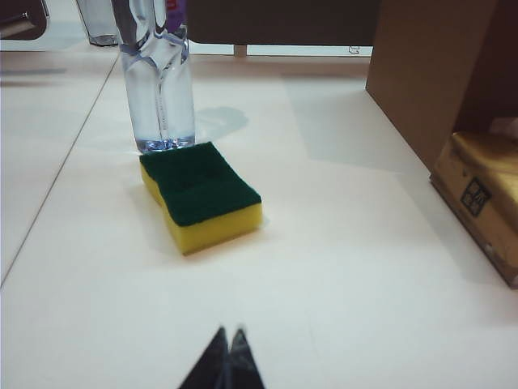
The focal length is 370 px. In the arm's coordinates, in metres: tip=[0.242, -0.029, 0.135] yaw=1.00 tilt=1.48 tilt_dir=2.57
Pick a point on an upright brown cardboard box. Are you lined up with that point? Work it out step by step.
Upright brown cardboard box: pixel (433, 73)
Going straight down, the gripper lands: below the picture
Error right in the picture ≈ 0.175 m
Error up in the picture ≈ 0.322 m
Picture right, in the arm's axes = (cos(yaw), sin(yaw)) = (cos(1.00), sin(1.00)) = (0.540, 0.841)
Picture up, in the arm's axes = (-sin(yaw), cos(yaw)) = (-0.841, 0.540)
Move = error right × picture right + error up × picture up = 0.175 × (0.540, 0.841) + 0.322 × (-0.841, 0.540) = (-0.176, 0.321) m
New position = tip + move = (0.242, -0.029) + (-0.176, 0.321) = (0.066, 0.292) m
Length of the move = √((-0.176)² + 0.321²) = 0.366 m
Lined up (within 0.02 m)? 0.366 ≥ 0.02, so no
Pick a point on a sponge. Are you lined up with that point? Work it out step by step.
Sponge: pixel (201, 195)
Going straight down, the gripper lands: below the picture
Error right in the picture ≈ -0.042 m
Error up in the picture ≈ 0.181 m
Picture right, in the arm's axes = (cos(yaw), sin(yaw)) = (cos(1.00), sin(1.00)) = (0.540, 0.841)
Picture up, in the arm's axes = (-sin(yaw), cos(yaw)) = (-0.841, 0.540)
Move = error right × picture right + error up × picture up = -0.042 × (0.540, 0.841) + 0.181 × (-0.841, 0.540) = (-0.175, 0.062) m
New position = tip + move = (0.242, -0.029) + (-0.175, 0.062) = (0.067, 0.033) m
Length of the move = √((-0.175)² + 0.062²) = 0.186 m
Lined up (within 0.02 m)? 0.186 ≥ 0.02, so no
